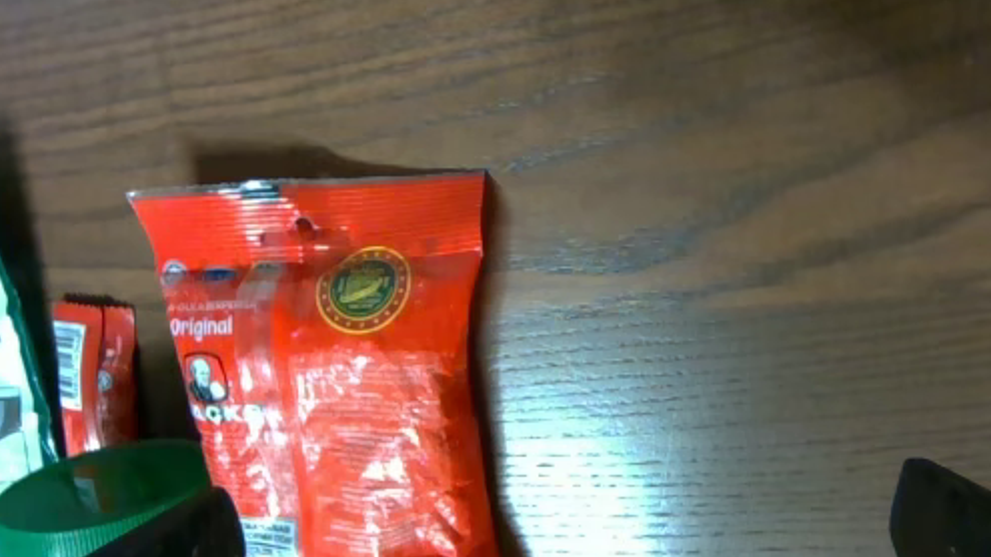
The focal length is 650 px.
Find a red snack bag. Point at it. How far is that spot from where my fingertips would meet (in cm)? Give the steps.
Where the fingertips would meet: pixel (547, 532), depth ≈ 9.5 cm
Red snack bag: pixel (95, 327), depth ≈ 24.0 cm
Forward = object depth - fingertip depth = 24.0 - 9.5 = 14.5 cm
Right of the fingertips ≈ -16.9 cm
Down from the fingertips ≈ -2.2 cm
Straight-line distance = √(forward² + right² + down²) = √(14.5² + (-16.9)² + (-2.2)²) = 22.4 cm
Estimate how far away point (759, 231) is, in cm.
18.6
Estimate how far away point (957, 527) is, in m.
0.080
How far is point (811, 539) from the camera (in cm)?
20.1
